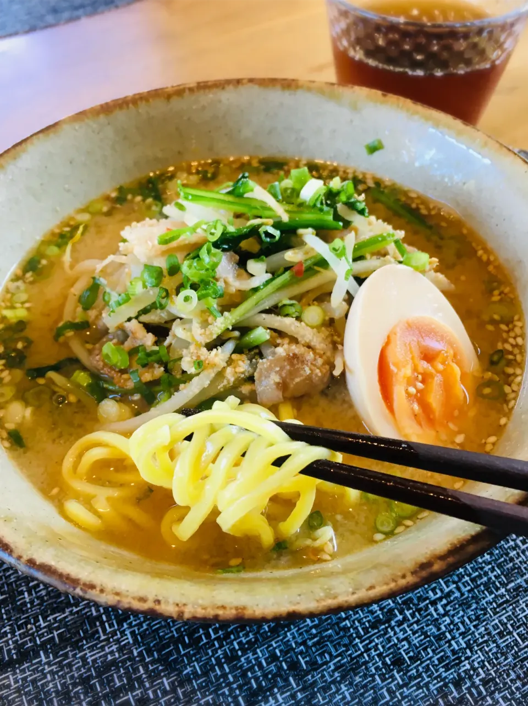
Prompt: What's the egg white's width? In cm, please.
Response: Close to 4.0 centimeters.

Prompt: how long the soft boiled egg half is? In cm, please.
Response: Roughly 5.3 centimeters.

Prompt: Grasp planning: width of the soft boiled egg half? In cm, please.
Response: The soft boiled egg half: about 3.8 centimeters.

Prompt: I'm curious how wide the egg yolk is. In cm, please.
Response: Around 2.7 centimeters, I'd say.

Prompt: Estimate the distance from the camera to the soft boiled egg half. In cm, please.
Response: Approximately 24.5 centimeters.

